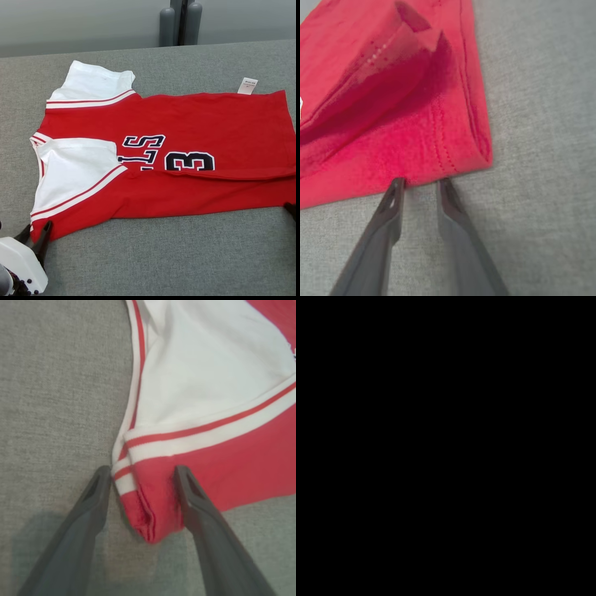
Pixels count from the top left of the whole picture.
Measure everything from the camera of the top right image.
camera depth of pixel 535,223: 8.2 centimetres
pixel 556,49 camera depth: 9.6 centimetres
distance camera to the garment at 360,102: 9.9 centimetres
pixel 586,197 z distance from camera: 7.9 centimetres
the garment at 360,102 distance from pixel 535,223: 9.5 centimetres
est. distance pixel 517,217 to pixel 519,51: 7.6 centimetres
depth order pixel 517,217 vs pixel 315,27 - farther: pixel 315,27
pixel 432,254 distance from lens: 9.2 centimetres
